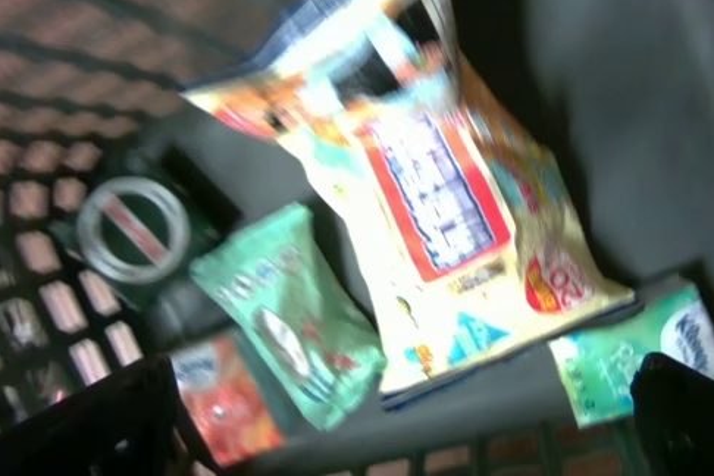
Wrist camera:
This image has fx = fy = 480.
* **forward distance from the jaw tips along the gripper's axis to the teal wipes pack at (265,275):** 13.8 centimeters
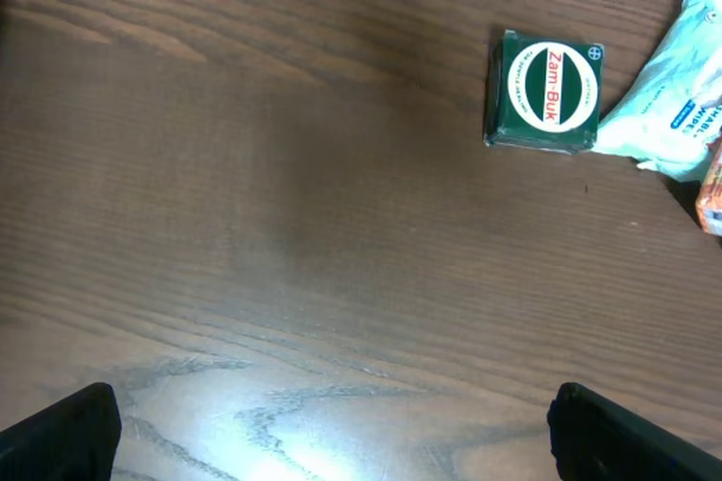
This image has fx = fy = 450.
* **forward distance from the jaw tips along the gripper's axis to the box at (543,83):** 20.8 centimeters
